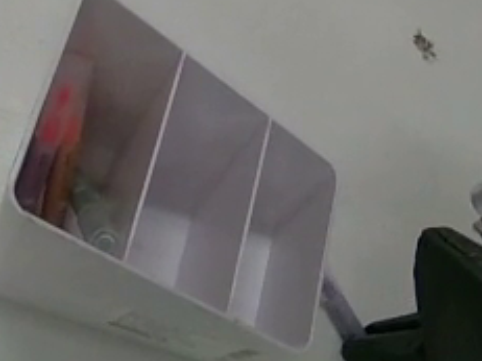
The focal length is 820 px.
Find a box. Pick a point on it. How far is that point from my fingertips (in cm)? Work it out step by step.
Where the fingertips would meet: pixel (163, 239), depth ~ 14.9 cm
Box: pixel (205, 274), depth ~ 37.5 cm
Ahead = object depth - fingertip depth = 37.5 - 14.9 = 22.6 cm
Right of the fingertips ~ 1.1 cm
Down from the fingertips ~ 4.2 cm
Distance = sqrt(ahead**2 + right**2 + down**2) = sqrt(22.6**2 + 1.1**2 + 4.2**2) = 23.0 cm
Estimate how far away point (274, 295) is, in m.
0.41
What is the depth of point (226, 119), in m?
0.36
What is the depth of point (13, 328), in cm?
37.7
